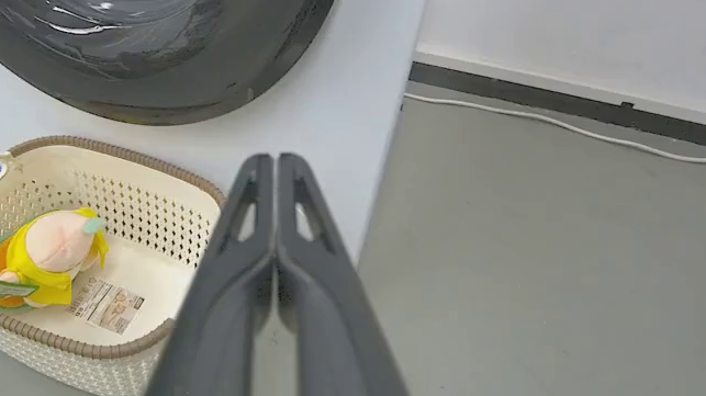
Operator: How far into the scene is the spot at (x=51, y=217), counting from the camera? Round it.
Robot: 0.54 m
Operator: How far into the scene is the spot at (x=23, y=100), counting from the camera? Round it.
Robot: 0.60 m
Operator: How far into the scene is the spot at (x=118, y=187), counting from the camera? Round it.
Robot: 0.64 m
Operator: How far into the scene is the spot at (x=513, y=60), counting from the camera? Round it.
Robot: 1.02 m
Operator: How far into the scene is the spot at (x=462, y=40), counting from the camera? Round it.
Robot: 1.01 m
